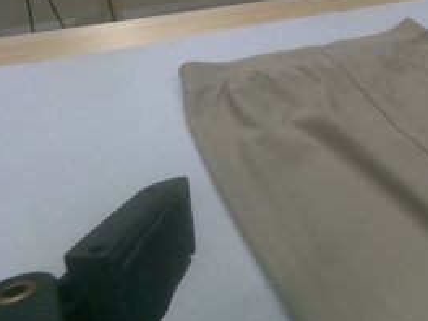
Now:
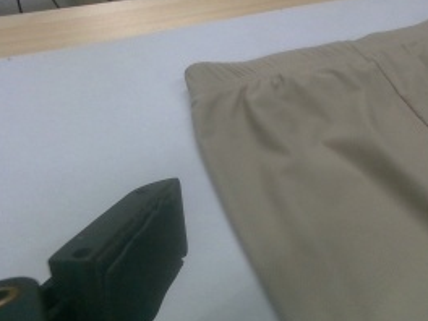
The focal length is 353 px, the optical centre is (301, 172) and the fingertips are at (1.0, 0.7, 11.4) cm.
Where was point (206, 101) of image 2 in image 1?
[196, 90]
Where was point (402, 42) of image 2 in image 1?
[363, 47]
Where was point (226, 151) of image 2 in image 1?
[210, 127]
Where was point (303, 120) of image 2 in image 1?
[275, 104]
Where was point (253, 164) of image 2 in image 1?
[235, 138]
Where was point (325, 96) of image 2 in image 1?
[292, 86]
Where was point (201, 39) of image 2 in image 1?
[193, 45]
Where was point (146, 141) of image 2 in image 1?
[146, 123]
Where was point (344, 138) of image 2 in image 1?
[307, 117]
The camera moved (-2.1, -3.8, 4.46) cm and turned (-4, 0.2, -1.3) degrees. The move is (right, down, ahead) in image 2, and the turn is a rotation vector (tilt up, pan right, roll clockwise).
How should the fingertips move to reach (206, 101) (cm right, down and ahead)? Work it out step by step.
In image 1: (196, 90)
Lens distortion: small
Without the rotation = (196, 90) rotated by (4, -0.2, 1.3) degrees = (195, 61)
Parallax in y = 61 - 101 = -40 px
Pixels from centre = 61 - 172 = -111 px
Depth = (focal length * move down - pixels from centre * move ahead) / parallax = (353 * (-3.8) - (-111) * 4.46) / (-40) = (-1341.4 - (-495.06)) / (-40) = -846.34 / (-40) = 21.2 cm
Right of the camera = (x - centre x) * depth / focal length = (206 - 301) * 21.2 / 353 = -5.7 cm
Down from the camera = (y - centre y) * depth / focal length = (101 - 172) * 21.2 / 353 = -4.3 cm
Offset = (right, down, depth) - fingertips = (-5.7, -4.3, 21.2) - (1.0, 0.7, 11.4) = (-6.7, -5.0, 9.8) cm
Between the fingers? no
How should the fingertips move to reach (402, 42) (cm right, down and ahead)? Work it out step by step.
In image 1: (363, 47)
Lens distortion: small
Without the rotation = (363, 47) rotated by (4, -0.2, 1.3) degrees = (367, 20)
Parallax in x = 367 - 402 = -35 px
Pixels from centre = 367 - 301 = 66 px
Depth = (focal length * move right - pixels from centre * move ahead) / parallax = (353 * (-2.1) - 66 * 4.46) / (-35) = (-741.3 - 294.36) / (-35) = -1035.66 / (-35) = 29.6 cm
Right of the camera = (x - centre x) * depth / focal length = (402 - 301) * 29.6 / 353 = 8.5 cm
Down from the camera = (y - centre y) * depth / focal length = (42 - 172) * 29.6 / 353 = -10.9 cm
Offset = (right, down, depth) - fingertips = (8.5, -10.9, 29.6) - (1.0, 0.7, 11.4) = (7.5, -11.6, 18.2) cm
Between the fingers? no
